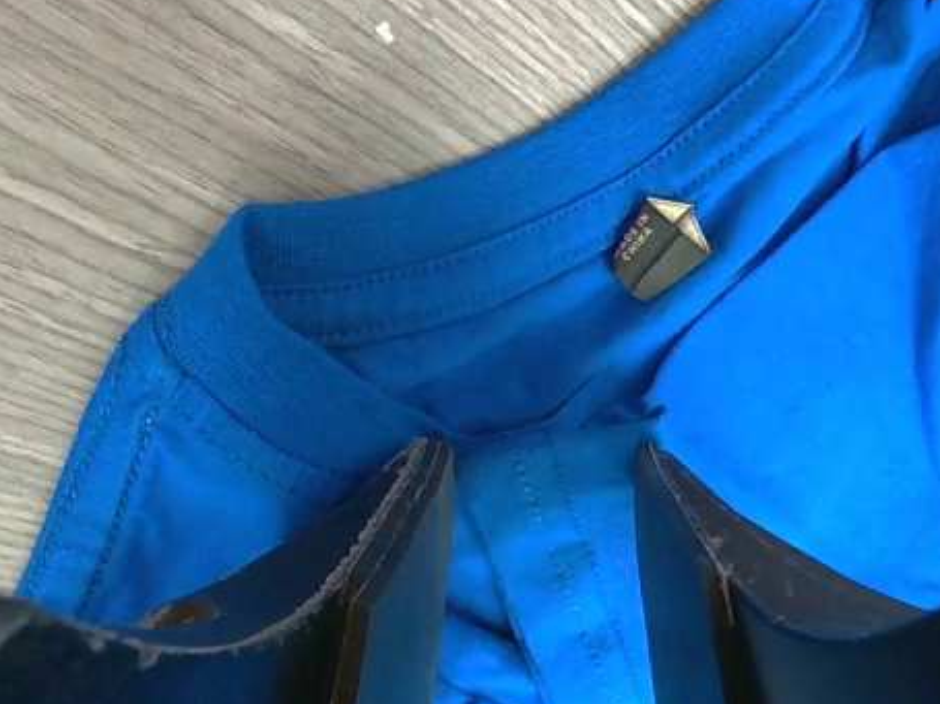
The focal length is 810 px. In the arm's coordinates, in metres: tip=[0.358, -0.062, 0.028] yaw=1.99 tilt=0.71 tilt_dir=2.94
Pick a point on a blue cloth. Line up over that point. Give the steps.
Blue cloth: pixel (936, 129)
Spot straight below the gripper: (533, 462)
Offset right in the picture ≈ 0.090 m
Offset up in the picture ≈ 0.060 m
Picture right, in the arm's axes = (cos(yaw), sin(yaw)) = (cos(1.99), sin(1.99)) = (-0.407, 0.913)
Picture up, in the arm's axes = (-sin(yaw), cos(yaw)) = (-0.913, -0.407)
Move = offset right × picture right + offset up × picture up = 0.090 × (-0.407, 0.913) + 0.060 × (-0.913, -0.407) = (-0.091, 0.058) m
Goal = tip + move = (0.358, -0.062) + (-0.091, 0.058) = (0.267, -0.004) m
Distance to move = √((-0.091)² + 0.058²) = 0.108 m
Already lined up (within 0.02 m)? 0.108 ≥ 0.02, so no
